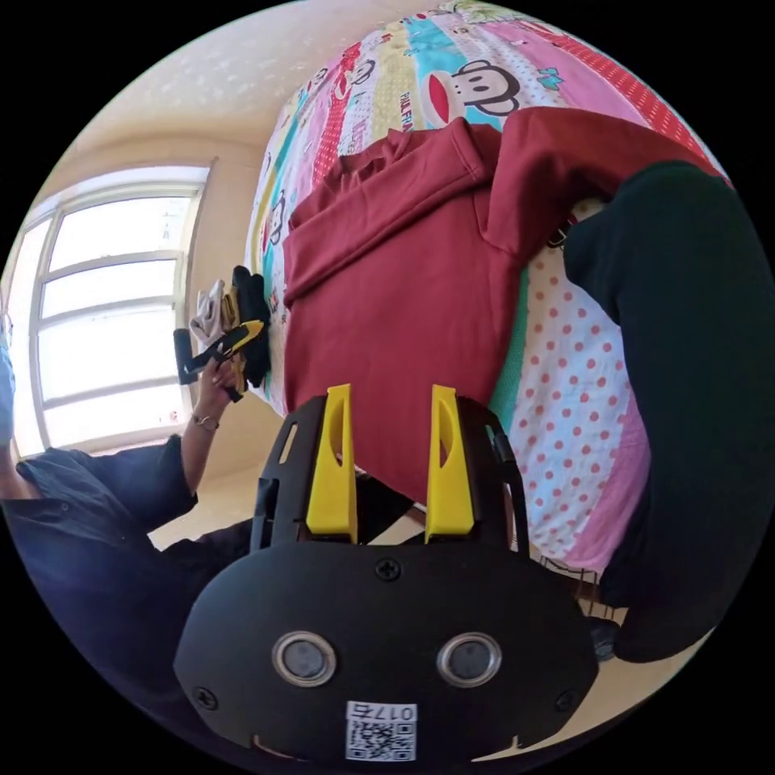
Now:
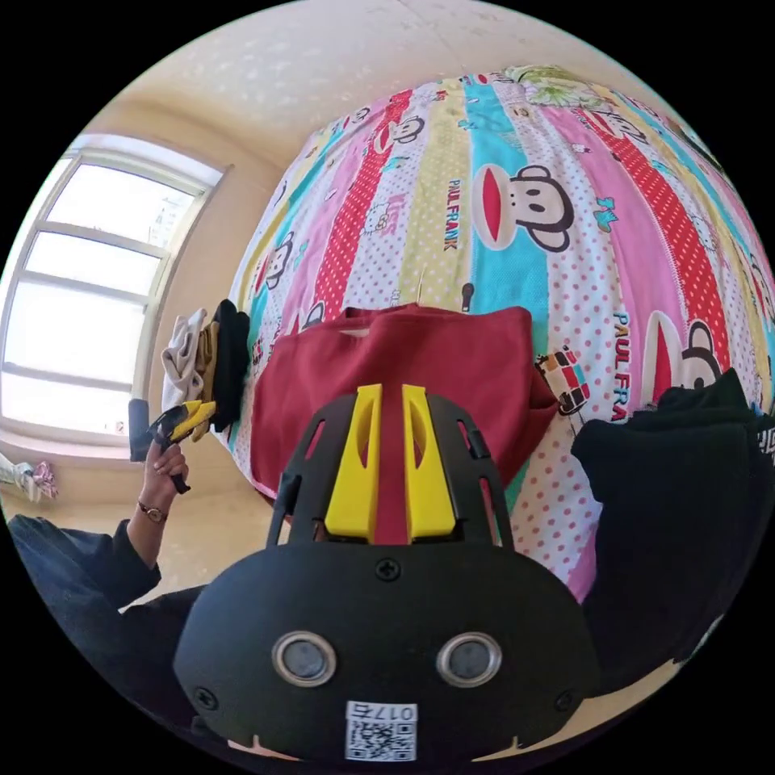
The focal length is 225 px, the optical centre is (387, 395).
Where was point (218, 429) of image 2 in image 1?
[255, 384]
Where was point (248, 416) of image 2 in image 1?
[277, 361]
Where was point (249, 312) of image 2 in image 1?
[261, 272]
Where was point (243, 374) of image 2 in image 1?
[267, 326]
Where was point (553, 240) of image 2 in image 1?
[502, 107]
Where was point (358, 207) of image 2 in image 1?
[330, 146]
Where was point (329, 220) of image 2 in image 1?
[310, 166]
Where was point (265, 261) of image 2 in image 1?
[266, 224]
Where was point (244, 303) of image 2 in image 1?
[257, 266]
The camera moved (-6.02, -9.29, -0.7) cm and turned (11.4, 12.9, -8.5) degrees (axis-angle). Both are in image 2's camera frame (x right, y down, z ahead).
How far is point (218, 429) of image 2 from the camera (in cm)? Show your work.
In image 1: (255, 384)
Lens distortion: too large to triangulate
Depth by eye ≈ 53.6 cm
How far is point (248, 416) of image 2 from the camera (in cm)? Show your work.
In image 1: (277, 361)
Lens distortion: too large to triangulate
Depth by eye ≈ 49.4 cm
